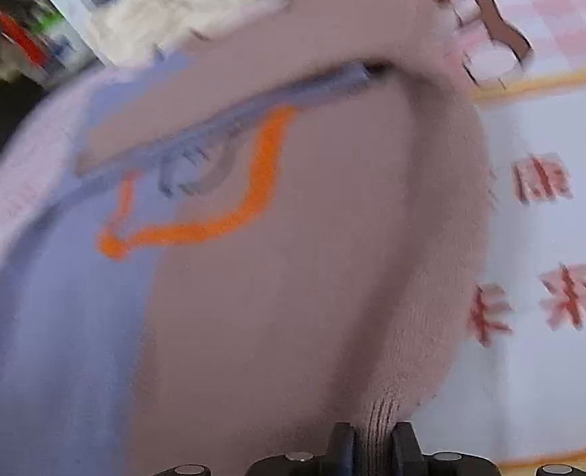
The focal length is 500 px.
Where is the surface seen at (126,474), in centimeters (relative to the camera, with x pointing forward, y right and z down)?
(18.5, -7.2, 9.5)

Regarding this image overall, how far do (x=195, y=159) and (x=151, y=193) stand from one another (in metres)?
0.037

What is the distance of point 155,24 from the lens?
1.772 ft

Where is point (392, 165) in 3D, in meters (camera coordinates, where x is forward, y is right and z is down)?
(0.213, 0.042, -0.032)

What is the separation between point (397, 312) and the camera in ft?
0.522

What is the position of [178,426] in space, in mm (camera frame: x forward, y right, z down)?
(187, -47, 73)

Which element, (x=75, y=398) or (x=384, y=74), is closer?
(x=75, y=398)

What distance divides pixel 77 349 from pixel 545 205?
9.65 inches

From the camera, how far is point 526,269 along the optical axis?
18.3 centimetres

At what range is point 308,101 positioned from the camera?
288 millimetres

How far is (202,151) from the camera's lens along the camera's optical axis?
1.057 ft

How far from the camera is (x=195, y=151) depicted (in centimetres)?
32.7

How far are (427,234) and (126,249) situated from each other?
0.196 metres

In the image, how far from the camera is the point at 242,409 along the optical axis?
0.177 metres

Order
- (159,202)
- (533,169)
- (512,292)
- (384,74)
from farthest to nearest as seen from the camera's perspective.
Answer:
(159,202) → (384,74) → (533,169) → (512,292)

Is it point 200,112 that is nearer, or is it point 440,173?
point 440,173

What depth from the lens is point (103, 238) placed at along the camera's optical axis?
1.063 ft

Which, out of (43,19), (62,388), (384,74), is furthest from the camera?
(43,19)

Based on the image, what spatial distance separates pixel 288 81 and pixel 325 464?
238mm

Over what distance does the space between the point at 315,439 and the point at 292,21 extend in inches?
10.53

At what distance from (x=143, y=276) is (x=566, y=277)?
21.5 cm

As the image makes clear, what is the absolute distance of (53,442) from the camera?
0.717 feet

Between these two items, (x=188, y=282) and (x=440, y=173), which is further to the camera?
(x=188, y=282)
